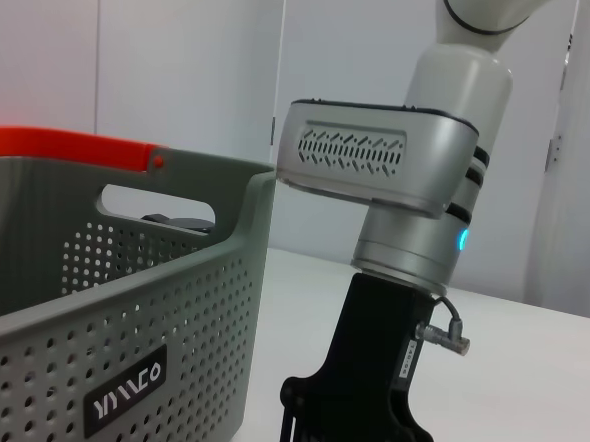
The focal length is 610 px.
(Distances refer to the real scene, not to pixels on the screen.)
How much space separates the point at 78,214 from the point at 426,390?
33.3 cm

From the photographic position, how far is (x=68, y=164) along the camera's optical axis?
50.4 centimetres

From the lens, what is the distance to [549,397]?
1.795ft

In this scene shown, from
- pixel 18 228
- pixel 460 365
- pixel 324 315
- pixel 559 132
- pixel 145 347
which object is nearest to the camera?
pixel 145 347

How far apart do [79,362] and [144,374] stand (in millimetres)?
48

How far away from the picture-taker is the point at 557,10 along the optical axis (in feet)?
2.613

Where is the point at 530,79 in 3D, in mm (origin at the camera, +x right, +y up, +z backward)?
(310, 187, -817)

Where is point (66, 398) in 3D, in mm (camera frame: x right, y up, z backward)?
(-93, -72, -248)

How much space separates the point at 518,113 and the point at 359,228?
26.8 cm

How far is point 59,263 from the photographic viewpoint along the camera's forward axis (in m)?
0.515

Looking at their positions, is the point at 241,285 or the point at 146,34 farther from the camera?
the point at 146,34

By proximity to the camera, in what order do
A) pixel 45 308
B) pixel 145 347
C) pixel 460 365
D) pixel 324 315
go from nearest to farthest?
pixel 45 308
pixel 145 347
pixel 460 365
pixel 324 315

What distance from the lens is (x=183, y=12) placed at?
69.3cm

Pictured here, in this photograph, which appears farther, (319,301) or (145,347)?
(319,301)

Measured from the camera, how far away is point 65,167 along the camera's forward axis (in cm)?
50.4

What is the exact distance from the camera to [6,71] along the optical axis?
19.49 inches

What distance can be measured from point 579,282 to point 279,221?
16.99 inches

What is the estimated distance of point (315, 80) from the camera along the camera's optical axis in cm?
90.4

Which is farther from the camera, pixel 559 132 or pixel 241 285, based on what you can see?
pixel 559 132

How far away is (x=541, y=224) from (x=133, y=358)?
696mm

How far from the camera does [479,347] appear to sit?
64.3 cm

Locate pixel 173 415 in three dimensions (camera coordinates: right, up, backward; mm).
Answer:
(-65, -104, -326)

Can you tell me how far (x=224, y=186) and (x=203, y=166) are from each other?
0.024 meters
